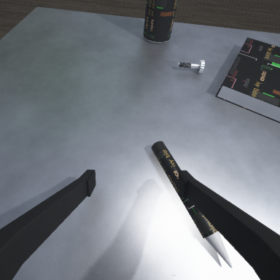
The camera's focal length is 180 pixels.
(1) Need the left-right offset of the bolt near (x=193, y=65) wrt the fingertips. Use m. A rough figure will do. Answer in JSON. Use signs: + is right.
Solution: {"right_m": 0.09}
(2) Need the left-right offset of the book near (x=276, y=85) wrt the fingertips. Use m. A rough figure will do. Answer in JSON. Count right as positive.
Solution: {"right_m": 0.20}
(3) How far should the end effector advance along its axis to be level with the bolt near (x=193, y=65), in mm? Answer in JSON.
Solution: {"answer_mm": 161}
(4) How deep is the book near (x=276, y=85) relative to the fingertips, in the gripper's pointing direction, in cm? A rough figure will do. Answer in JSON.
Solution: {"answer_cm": 12}
